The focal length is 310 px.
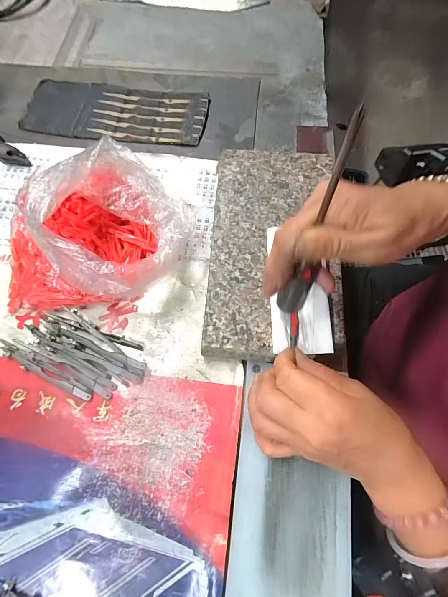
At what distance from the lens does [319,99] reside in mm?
434

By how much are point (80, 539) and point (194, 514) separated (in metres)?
0.093

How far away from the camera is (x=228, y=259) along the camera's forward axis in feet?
1.042

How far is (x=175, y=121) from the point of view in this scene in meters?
0.415

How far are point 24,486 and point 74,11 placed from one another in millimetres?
701

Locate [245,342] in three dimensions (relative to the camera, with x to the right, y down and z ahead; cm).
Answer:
(2.0, 4.0, 28.5)

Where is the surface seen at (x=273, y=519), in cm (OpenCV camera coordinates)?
(4.0, 17.7, 24.9)

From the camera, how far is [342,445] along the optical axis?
21.8cm

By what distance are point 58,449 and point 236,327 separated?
0.191 meters

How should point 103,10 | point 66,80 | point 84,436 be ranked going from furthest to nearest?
point 103,10, point 66,80, point 84,436

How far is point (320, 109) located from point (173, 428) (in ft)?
1.447

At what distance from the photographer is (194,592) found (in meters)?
0.236

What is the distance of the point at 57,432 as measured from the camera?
0.279 meters

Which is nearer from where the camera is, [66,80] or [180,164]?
[180,164]

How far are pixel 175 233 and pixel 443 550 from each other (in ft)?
1.072

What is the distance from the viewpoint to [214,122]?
41.6 centimetres

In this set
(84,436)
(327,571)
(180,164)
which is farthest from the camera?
(180,164)

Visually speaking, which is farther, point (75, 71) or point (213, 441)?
point (75, 71)

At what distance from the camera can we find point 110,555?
246 mm

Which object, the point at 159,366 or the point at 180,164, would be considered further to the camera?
the point at 180,164

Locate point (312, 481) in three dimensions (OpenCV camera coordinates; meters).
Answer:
(0.074, 0.153, 0.259)

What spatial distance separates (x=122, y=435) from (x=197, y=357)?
95 mm

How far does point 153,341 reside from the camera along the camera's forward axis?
31.1 centimetres
